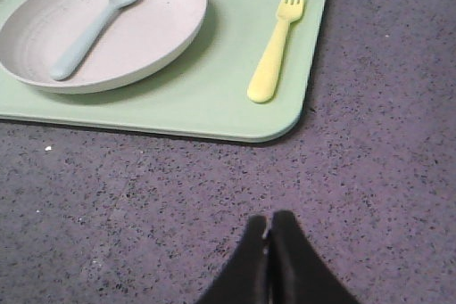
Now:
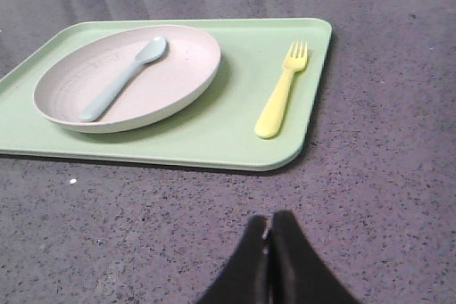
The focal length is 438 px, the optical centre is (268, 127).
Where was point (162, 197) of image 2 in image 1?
[148, 170]
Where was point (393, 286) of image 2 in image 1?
[398, 275]
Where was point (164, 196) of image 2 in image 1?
[150, 169]
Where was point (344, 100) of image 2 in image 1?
[345, 57]
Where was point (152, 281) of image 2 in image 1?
[140, 266]
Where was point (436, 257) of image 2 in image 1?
[444, 243]
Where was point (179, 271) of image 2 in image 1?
[170, 255]
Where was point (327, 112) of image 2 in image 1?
[326, 72]
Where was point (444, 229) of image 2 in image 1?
[453, 211]
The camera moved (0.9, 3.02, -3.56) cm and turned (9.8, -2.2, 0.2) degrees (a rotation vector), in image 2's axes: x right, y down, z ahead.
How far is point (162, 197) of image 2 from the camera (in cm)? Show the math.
In image 1: (148, 170)
Lens distortion: small
With the camera's turn undone = (148, 170) rotated by (-9.8, 2.2, -0.2) degrees = (163, 247)
Shift in y = 247 - 197 = 50 px
Pixels from centre = 247 - 127 = 120 px
Depth = (focal length × move down - pixels from centre × move ahead) / shift = (438 × 3.02 - 120 × (-3.56)) / 50 = (1322.76 - (-427.2)) / 50 = 1749.96 / 50 = 35.0 cm
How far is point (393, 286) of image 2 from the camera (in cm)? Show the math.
In image 1: (398, 275)
Lens distortion: small
With the camera's turn undone = (398, 275) rotated by (-9.8, 2.2, -0.2) degrees = (428, 367)
Shift in y = 367 - 286 = 81 px
Pixels from centre = 367 - 127 = 240 px
Depth = (focal length × move down - pixels from centre × move ahead) / shift = (438 × 3.02 - 240 × (-3.56)) / 81 = (1322.76 - (-854.4)) / 81 = 2177.16 / 81 = 26.9 cm
